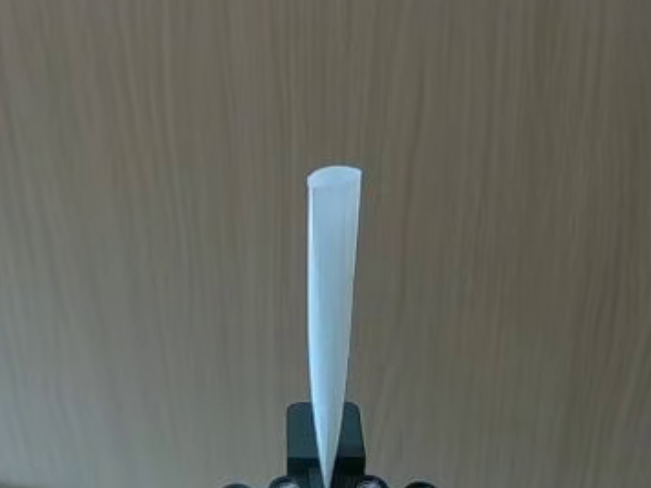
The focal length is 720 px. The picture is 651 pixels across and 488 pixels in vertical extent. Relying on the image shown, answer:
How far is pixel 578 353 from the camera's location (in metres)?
0.34

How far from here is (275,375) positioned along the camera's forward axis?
38.8 centimetres

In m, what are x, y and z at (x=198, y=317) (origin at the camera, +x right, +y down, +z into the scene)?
(-0.068, 0.039, 0.381)

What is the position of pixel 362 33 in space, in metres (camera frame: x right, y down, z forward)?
(0.015, -0.086, 0.298)

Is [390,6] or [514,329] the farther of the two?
[514,329]

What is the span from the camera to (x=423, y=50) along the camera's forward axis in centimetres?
29.6

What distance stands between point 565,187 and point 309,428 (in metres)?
0.20

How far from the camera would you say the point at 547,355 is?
13.74 inches

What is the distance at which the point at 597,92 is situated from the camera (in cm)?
29.1

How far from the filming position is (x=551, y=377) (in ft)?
1.16

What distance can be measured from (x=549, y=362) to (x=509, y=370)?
0.063ft

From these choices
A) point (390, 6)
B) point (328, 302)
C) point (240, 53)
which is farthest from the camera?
point (240, 53)

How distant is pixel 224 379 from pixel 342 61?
189 millimetres

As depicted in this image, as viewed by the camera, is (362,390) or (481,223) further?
(362,390)

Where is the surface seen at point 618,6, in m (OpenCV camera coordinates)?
(0.109, -0.088, 0.275)

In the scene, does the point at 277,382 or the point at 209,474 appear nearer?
the point at 277,382

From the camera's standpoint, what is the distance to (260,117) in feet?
1.06

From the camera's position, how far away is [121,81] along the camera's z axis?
0.33 m

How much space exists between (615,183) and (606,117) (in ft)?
0.10

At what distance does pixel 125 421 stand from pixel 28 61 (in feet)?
0.71

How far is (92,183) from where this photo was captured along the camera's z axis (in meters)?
0.36

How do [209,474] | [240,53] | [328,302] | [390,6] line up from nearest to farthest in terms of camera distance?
[328,302] < [390,6] < [240,53] < [209,474]

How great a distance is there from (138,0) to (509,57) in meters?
0.16
